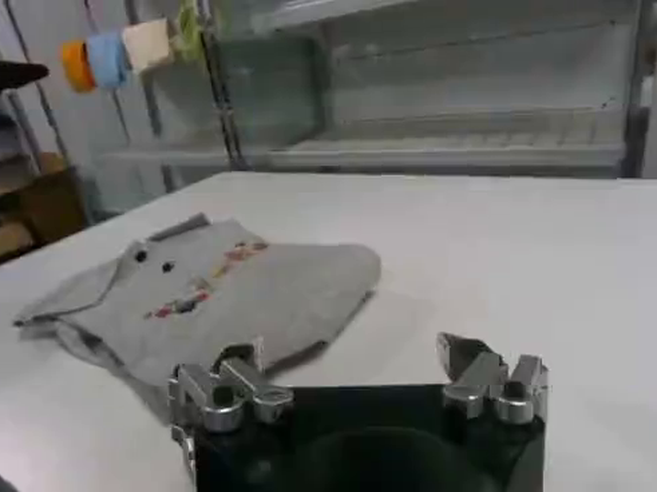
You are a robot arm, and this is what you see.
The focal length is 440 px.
Query: is the T-shirt at (232, 289) further away than 7 inches from cam
Options: Yes | No
Result: Yes
Query: Estimate the camera's range to the spot at pixel (278, 292).
Options: 15.6 inches | 33.7 inches
Result: 15.6 inches
Query: closer one? the spot at pixel (555, 91) / the spot at pixel (626, 336)
Options: the spot at pixel (555, 91) | the spot at pixel (626, 336)
Result: the spot at pixel (626, 336)
Query: I'm wondering how far the spot at pixel (626, 336) is from the T-shirt at (232, 289).
Options: 26.0 inches | 12.4 inches
Result: 12.4 inches
Query: Estimate how far from the lens the spot at pixel (145, 92) is.
Options: 42.2 inches | 21.7 inches | 82.0 inches | 159.3 inches
Result: 82.0 inches
Query: How far is the spot at pixel (485, 75) from me, looking through this camera?
Options: 27.6 inches | 49.9 inches | 15.2 inches
Result: 49.9 inches
Query: How far would I have to move to get from the spot at pixel (450, 146) to the spot at pixel (278, 292) in a straight line?
Options: 32.4 inches | 7.7 inches | 15.8 inches
Result: 32.4 inches
